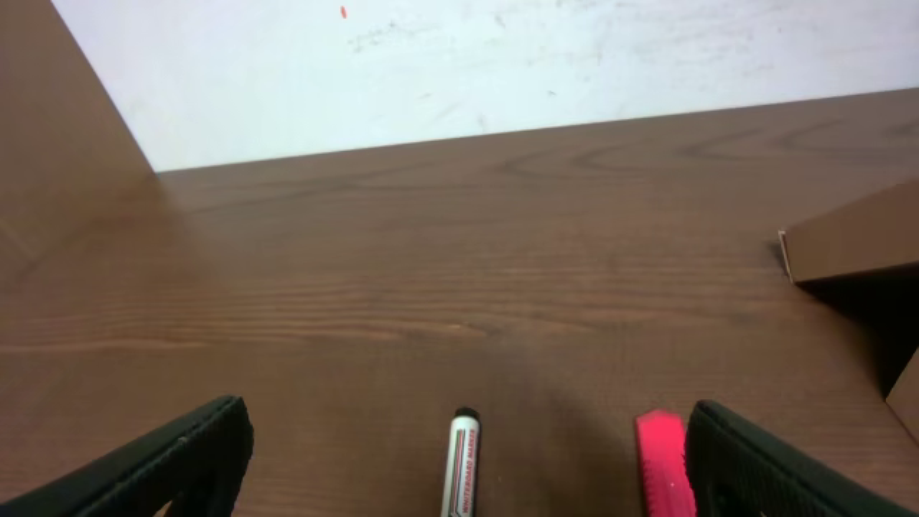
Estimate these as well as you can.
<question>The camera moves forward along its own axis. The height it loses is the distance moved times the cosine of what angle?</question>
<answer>53°</answer>
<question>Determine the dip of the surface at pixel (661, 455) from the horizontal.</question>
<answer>6°</answer>
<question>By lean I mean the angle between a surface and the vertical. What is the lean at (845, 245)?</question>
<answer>0°</answer>
